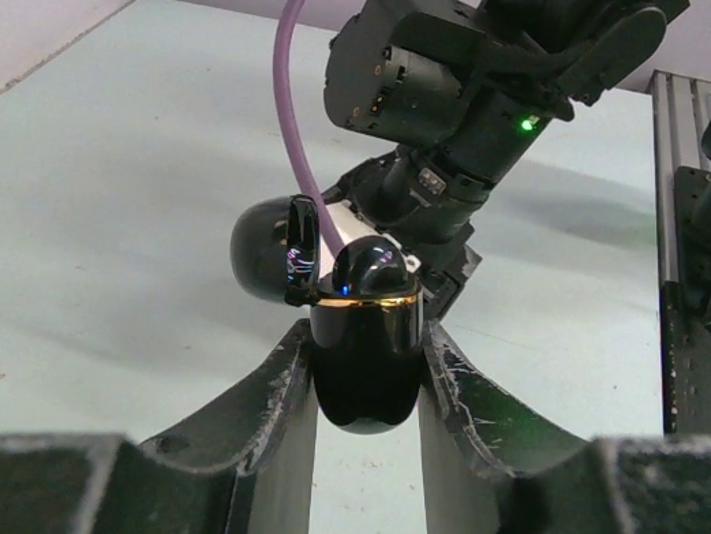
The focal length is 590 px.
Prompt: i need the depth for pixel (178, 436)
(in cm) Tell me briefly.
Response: Measured from the camera, pixel (178, 436) is 8.0 centimeters away.

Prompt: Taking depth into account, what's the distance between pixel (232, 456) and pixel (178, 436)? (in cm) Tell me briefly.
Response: Measured point to point, pixel (232, 456) and pixel (178, 436) are 1.3 centimeters apart.

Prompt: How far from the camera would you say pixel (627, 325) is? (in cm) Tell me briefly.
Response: Pixel (627, 325) lies at roughly 46.4 centimeters from the camera.

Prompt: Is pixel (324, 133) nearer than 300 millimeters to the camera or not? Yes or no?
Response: No

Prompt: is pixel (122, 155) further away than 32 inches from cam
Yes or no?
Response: No

